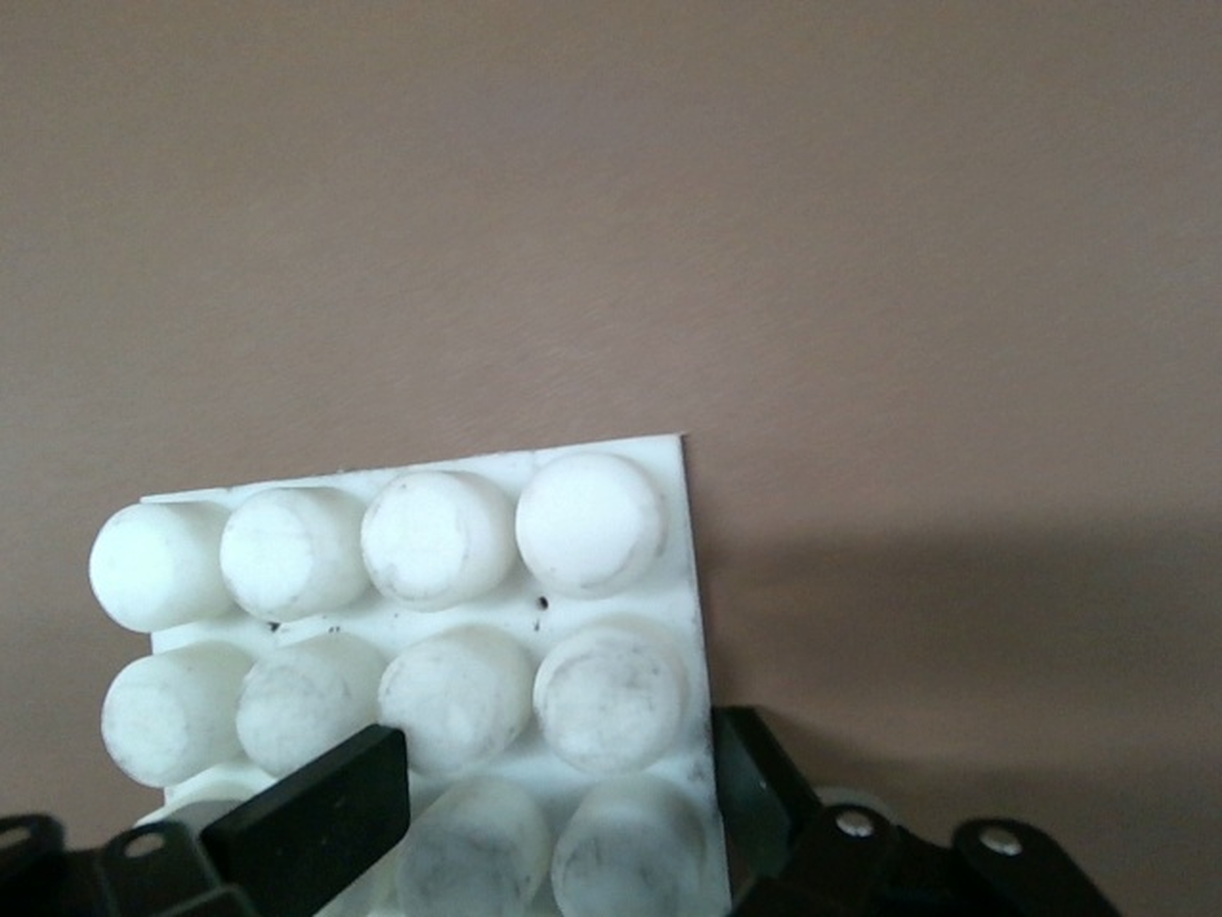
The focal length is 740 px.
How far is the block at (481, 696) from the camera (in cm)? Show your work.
True span ~ 12.0 cm
Edge pixels: (104, 737), (706, 673)
Apparent span = sqrt((706 - 104)**2 + (737 - 673)**2) = 605 px
Depth = focal length * true span / apparent span = 740 * 12.0 / 605 = 14.7 cm
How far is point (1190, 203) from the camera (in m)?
0.13
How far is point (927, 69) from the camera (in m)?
0.14
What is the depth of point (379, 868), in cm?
14.2
